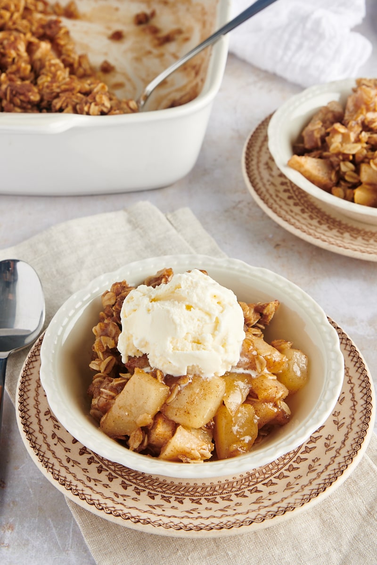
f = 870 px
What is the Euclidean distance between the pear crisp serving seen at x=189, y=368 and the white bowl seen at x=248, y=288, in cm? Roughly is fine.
7 cm
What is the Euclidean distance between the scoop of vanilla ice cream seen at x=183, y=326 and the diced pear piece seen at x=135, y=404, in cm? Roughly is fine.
4 cm
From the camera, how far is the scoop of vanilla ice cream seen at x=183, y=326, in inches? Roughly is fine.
16 in
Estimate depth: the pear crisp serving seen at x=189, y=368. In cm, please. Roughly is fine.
40 cm
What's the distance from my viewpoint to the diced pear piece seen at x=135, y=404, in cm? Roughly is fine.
40 cm
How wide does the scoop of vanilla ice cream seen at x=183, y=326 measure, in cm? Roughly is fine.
6 cm
